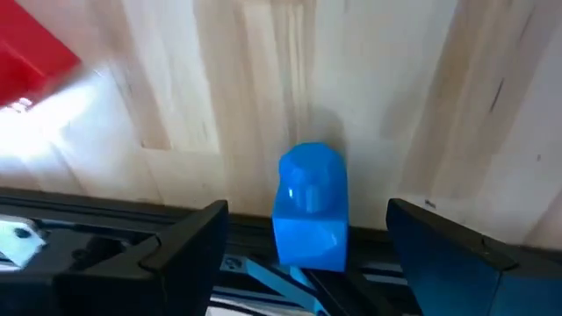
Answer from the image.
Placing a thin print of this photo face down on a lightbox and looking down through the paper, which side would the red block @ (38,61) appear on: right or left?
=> Right
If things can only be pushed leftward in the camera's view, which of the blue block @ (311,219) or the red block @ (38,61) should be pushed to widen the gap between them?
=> The red block
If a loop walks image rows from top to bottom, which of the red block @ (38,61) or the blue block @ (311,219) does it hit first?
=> The red block
